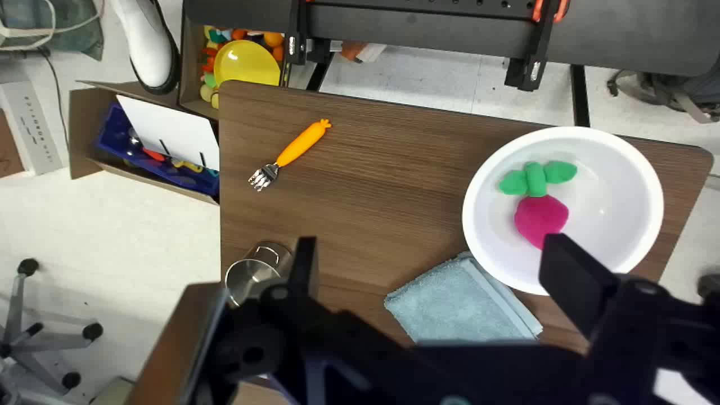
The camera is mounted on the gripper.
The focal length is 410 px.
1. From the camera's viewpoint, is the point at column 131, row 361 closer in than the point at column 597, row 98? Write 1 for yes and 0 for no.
0
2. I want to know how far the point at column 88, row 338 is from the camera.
About 176.9 centimeters.
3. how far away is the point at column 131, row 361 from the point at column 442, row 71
About 178.6 centimeters.
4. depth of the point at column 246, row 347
About 10.9 centimeters.
